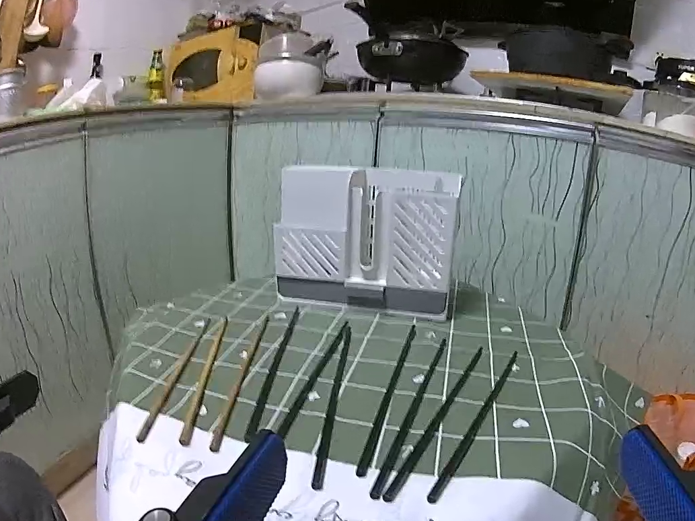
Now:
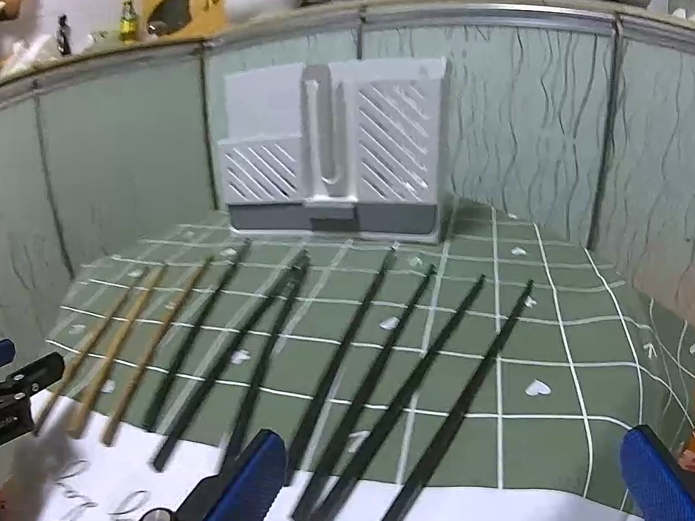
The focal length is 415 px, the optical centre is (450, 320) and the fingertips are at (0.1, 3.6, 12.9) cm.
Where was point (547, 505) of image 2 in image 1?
[528, 487]
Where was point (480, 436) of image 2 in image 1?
[484, 449]
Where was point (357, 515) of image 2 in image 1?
[412, 492]
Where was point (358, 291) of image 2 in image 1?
[392, 355]
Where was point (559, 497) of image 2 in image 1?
[536, 485]
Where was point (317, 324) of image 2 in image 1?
[366, 377]
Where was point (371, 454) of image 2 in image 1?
[416, 459]
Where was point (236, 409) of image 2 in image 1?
[319, 431]
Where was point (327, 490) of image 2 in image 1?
[391, 479]
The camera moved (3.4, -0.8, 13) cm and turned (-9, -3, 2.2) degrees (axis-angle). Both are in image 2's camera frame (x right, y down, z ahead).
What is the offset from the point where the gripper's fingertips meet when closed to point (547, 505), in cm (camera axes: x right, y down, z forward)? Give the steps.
In image 1: (528, 487)
Lens distortion: large, but it mostly cancels out here
Corrected for the turn = (528, 487) rotated by (9, 3, -2.2) degrees = (551, 413)
Shift in y = 413 - 505 = -92 px
Pixels from centre = 413 - 320 = 93 px
Depth = (focal length × move down - pixels from centre × move ahead) / shift = (415 × (-0.8) - 93 × 13) / (-92) = (-332 - 1209) / (-92) = -1541 / (-92) = 16.8 cm
Right of the camera ≈ 4.3 cm
Down from the camera ≈ 8.2 cm
From the fingertips = (right, down, depth) - fingertips = (4.3, 8.2, 16.8) - (0.1, 3.6, 12.9) = (4.2, 4.6, 3.9) cm
Between the fingers? no
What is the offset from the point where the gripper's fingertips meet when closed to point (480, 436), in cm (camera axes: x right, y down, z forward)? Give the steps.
In image 1: (484, 449)
Lens distortion: too large to triangulate
Estimated depth ≈ 21.1 cm
Right of the camera = (x - centre x) × depth / focal length = (480 - 450) × 21.1 / 415 = 1.5 cm
Down from the camera = (y - centre y) × depth / focal length = (436 - 320) × 21.1 / 415 = 5.9 cm
From the fingertips = (right, down, depth) - fingertips = (1.5, 5.9, 21.1) - (0.1, 3.6, 12.9) = (1.4, 2.3, 8.2) cm
Between the fingers? no
